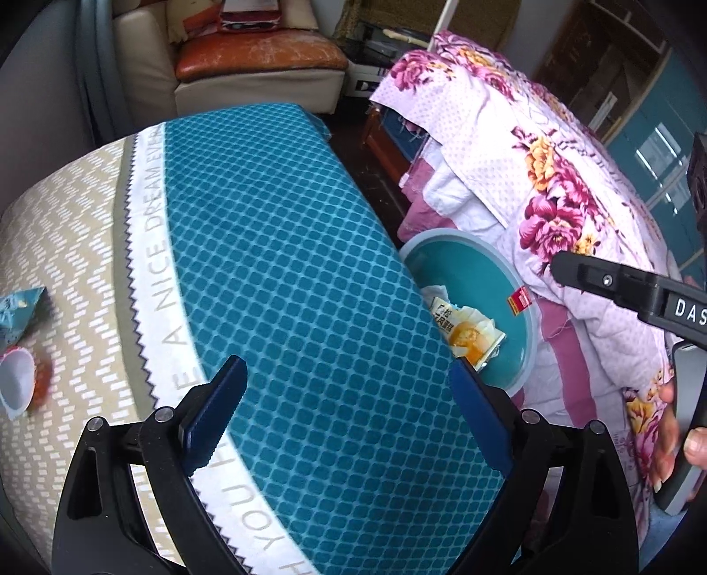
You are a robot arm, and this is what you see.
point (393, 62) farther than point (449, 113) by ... 63cm
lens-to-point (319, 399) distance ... 17cm
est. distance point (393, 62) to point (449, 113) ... 106cm
